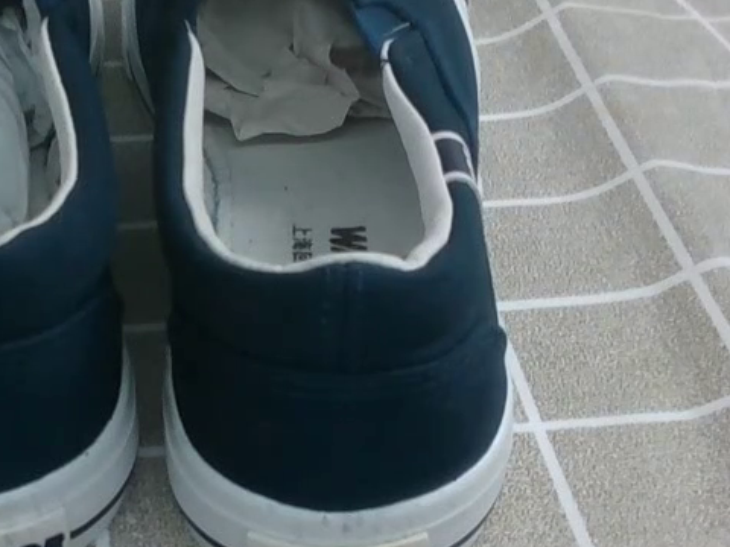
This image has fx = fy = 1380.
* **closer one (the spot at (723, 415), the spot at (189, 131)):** the spot at (189, 131)
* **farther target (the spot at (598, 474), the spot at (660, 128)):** the spot at (660, 128)
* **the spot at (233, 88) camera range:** 34.8 cm
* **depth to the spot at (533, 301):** 33.8 cm
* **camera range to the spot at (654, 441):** 30.6 cm
